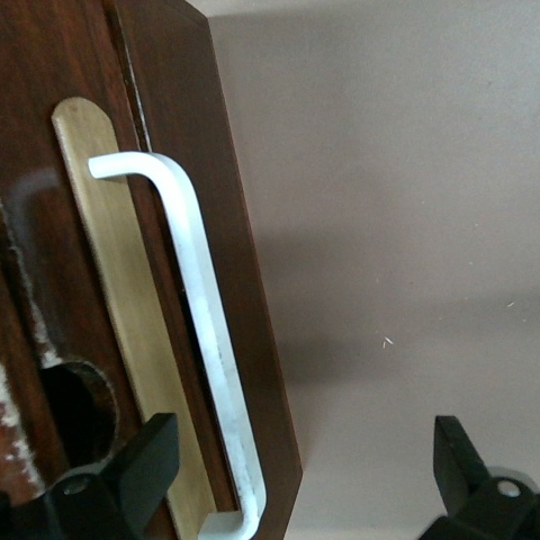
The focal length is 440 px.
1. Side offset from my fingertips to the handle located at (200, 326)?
Left: 39 mm.
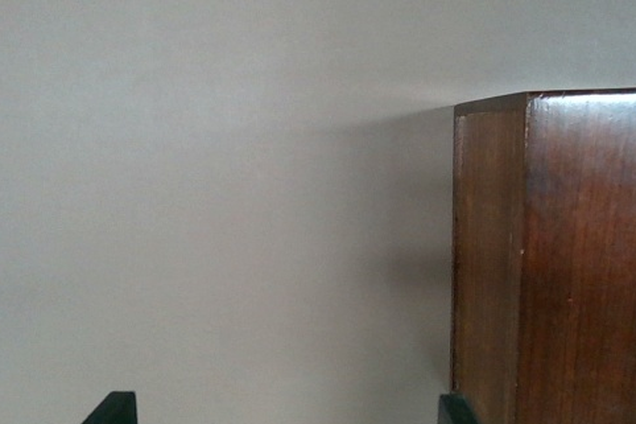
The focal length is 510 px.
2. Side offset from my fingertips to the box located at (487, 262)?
Right: 160 mm.
